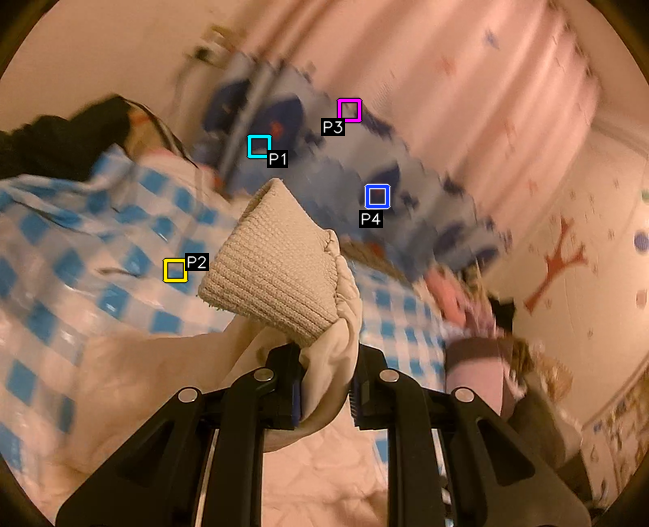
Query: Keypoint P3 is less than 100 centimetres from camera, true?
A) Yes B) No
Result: A
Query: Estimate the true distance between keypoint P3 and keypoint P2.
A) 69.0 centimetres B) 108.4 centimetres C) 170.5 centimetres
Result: A
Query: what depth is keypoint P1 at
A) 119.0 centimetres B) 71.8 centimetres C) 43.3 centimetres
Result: B
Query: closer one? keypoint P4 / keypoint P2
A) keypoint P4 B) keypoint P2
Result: B
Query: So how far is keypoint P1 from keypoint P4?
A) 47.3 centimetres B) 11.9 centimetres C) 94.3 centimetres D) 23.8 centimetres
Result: A
